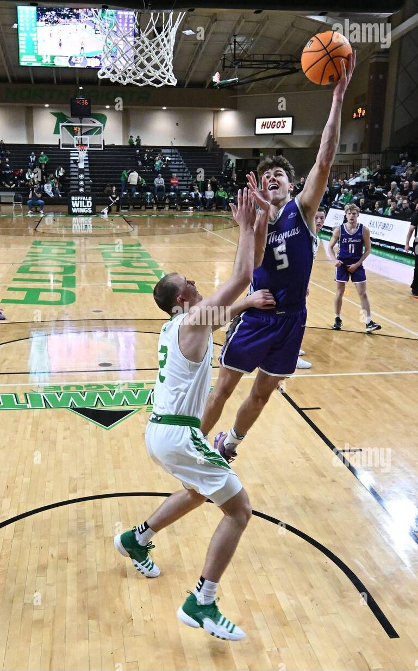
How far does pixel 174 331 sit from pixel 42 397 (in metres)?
3.60

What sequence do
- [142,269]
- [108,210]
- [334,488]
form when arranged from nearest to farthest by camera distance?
[334,488], [142,269], [108,210]

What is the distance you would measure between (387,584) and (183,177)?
31.5 m

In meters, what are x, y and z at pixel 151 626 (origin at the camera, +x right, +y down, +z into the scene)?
(-0.29, 1.46, 3.25)

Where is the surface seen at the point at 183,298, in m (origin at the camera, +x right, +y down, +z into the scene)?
(-0.13, -0.18, 3.20)

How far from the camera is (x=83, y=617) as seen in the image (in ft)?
10.8

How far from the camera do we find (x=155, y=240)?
18.4 m

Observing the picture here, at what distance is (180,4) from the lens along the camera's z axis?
8171 mm

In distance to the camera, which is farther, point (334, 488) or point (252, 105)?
point (252, 105)

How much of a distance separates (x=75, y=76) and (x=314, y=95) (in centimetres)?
1288

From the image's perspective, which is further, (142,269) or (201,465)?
(142,269)

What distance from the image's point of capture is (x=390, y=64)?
28.1 metres

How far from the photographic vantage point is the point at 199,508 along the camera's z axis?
447 centimetres

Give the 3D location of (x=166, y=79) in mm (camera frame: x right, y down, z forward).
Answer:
(-723, -4364, 11099)

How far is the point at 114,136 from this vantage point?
126 feet

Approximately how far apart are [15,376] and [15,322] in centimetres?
240

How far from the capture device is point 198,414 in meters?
3.23

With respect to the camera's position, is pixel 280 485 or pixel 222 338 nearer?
pixel 280 485

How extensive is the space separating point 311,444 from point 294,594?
2.02m

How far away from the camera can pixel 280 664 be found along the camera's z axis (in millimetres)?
2993

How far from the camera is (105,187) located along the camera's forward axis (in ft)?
97.5

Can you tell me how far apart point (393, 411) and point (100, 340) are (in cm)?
382

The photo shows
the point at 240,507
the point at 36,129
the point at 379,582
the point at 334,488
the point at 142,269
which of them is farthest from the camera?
the point at 36,129
